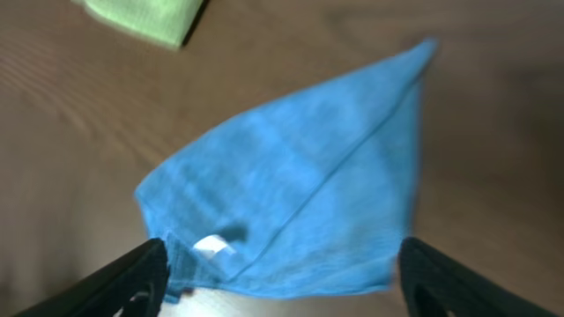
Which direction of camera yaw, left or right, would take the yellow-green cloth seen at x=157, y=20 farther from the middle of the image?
Right
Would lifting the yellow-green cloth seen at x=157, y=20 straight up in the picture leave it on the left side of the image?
Yes
